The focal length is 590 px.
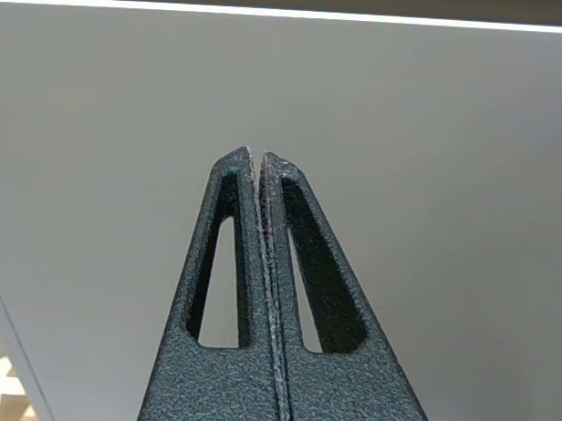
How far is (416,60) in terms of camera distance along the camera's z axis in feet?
0.717

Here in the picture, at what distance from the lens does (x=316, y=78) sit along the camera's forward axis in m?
0.225

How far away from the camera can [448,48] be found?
21.5 centimetres

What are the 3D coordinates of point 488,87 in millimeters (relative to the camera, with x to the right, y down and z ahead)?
(76, -46, 228)

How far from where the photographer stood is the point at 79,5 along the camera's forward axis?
20.2 cm

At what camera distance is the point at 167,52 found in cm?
21.5

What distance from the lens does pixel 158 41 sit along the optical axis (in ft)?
0.694

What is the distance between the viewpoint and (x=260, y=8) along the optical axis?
20.9cm

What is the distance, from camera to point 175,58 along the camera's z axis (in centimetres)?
21.7

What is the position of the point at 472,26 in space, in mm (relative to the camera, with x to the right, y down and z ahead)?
(65, -64, 211)

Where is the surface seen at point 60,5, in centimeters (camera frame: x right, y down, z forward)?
(-7.9, -7.4, 20.1)

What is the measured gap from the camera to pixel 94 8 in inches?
7.98
